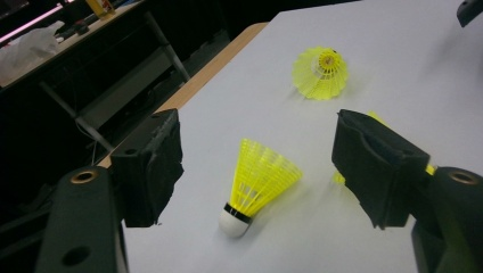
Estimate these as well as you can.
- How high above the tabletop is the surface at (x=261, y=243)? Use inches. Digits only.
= 0.0
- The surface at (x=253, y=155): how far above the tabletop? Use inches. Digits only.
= 2.1
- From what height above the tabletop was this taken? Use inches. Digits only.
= 7.8
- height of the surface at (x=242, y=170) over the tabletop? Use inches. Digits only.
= 1.7
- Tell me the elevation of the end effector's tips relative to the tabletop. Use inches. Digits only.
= 4.7
